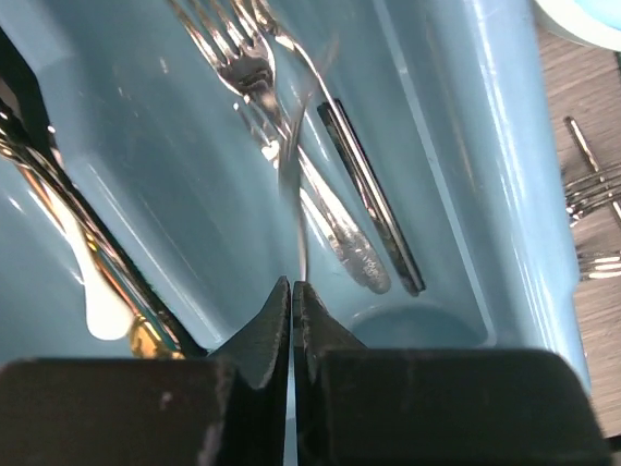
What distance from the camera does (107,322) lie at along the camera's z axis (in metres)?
0.248

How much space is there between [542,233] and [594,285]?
0.540 ft

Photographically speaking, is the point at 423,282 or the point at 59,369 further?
the point at 423,282

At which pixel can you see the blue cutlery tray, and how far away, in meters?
[467,166], 0.148 meters

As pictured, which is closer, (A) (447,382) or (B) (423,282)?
(A) (447,382)

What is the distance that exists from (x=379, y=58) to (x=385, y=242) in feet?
0.330

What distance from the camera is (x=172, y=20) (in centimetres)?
18.9

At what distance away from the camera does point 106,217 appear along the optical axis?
0.153 meters

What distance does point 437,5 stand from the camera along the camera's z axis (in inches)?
4.74

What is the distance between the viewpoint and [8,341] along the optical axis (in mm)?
223

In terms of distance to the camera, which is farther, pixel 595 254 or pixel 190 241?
pixel 595 254

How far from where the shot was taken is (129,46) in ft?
0.613

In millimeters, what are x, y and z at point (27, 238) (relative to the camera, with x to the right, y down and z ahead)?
(-155, 3, 230)

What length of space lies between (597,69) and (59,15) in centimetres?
23.5

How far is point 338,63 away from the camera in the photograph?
195 mm

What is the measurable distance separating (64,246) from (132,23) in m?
0.127

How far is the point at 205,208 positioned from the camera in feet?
0.715

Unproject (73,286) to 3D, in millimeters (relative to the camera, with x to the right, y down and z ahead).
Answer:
(-142, 32, 252)
